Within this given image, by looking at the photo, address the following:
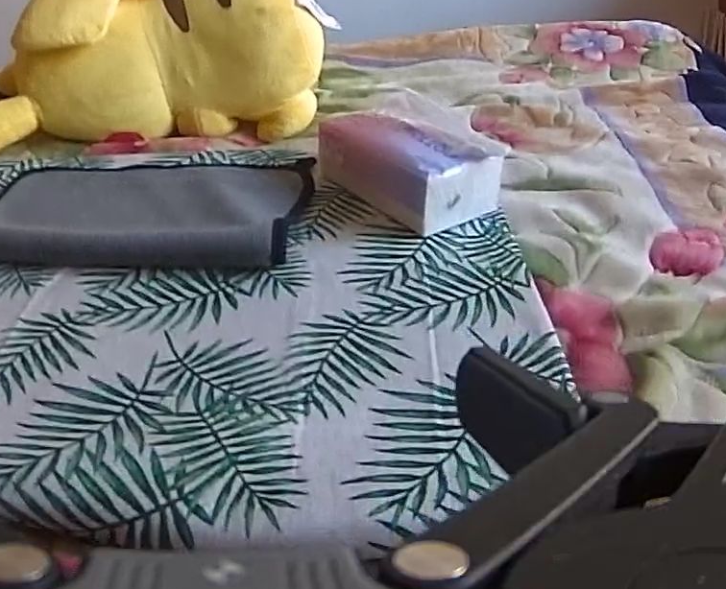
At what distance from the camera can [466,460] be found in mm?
369

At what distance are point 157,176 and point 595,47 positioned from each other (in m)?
0.712

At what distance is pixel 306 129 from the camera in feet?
2.742

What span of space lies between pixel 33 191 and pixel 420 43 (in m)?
0.648

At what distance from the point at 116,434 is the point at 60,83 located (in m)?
0.535

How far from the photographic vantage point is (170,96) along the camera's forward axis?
0.790 meters

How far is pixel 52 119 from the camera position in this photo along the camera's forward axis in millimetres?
762

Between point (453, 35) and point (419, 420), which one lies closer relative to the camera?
point (419, 420)

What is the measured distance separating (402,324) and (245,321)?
10.5 centimetres

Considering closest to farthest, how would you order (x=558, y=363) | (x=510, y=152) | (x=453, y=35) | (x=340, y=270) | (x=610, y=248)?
(x=558, y=363), (x=340, y=270), (x=610, y=248), (x=510, y=152), (x=453, y=35)

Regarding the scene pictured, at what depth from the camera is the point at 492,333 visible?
1.526 ft

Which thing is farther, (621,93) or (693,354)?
(621,93)

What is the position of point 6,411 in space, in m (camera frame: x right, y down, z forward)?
(-0.209, 0.076, 0.385)

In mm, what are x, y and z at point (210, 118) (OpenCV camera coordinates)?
(-178, -207, 807)

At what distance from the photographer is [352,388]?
420 mm

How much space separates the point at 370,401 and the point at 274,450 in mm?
68

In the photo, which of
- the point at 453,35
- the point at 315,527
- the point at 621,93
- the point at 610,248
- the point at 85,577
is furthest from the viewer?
the point at 453,35

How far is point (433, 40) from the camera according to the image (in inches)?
41.10

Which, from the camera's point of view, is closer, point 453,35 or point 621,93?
point 621,93

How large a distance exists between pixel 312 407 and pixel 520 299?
0.178 meters

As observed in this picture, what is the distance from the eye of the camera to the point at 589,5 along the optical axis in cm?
172.9

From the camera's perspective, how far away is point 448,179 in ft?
1.816

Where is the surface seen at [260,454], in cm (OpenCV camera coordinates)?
(-5.2, 8.5, 36.8)
